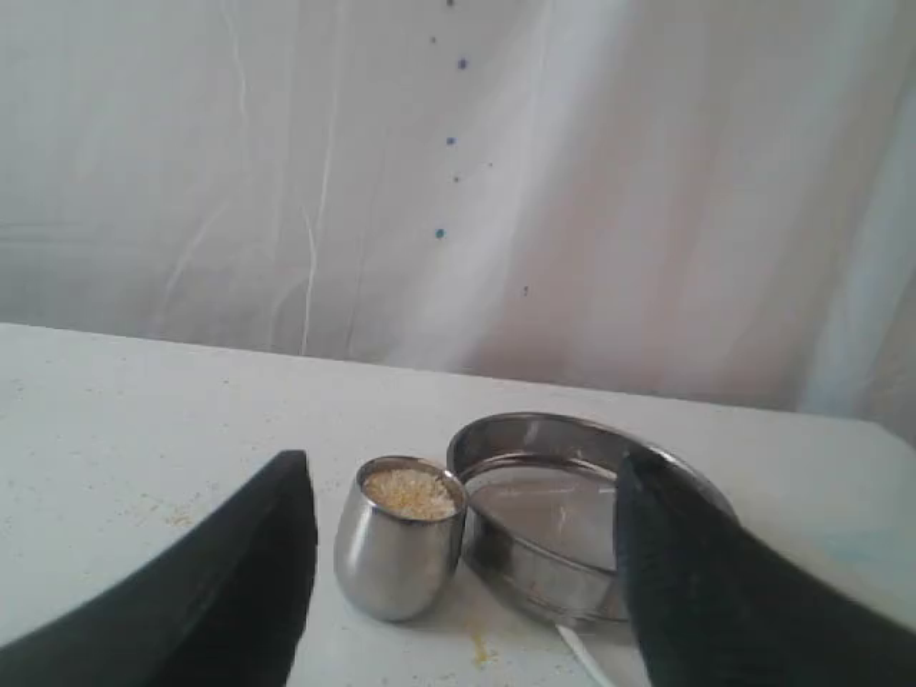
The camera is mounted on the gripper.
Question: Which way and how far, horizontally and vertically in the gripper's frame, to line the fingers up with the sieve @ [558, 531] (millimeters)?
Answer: right 75, then down 267

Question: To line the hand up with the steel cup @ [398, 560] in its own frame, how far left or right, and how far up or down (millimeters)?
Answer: left 32, then down 187

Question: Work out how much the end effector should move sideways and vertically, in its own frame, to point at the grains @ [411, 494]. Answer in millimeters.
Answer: left 28, then down 174

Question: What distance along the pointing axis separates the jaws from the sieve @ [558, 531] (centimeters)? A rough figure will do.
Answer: 34

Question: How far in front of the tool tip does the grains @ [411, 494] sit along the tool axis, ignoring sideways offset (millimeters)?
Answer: 250

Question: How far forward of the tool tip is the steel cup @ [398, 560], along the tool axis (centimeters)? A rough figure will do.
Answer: 21

